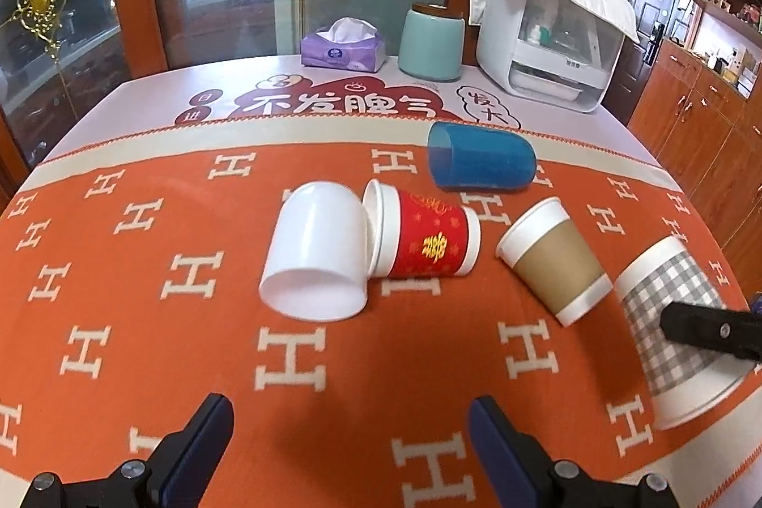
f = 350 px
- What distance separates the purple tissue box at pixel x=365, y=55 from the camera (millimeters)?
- 480 millimeters
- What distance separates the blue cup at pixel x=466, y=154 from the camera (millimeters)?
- 290 millimeters
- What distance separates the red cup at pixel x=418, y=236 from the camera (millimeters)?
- 219 millimeters
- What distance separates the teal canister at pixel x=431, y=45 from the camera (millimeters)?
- 448 millimeters
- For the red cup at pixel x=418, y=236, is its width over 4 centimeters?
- yes
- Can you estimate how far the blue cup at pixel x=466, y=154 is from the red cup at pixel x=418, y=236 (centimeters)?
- 13.2 centimeters
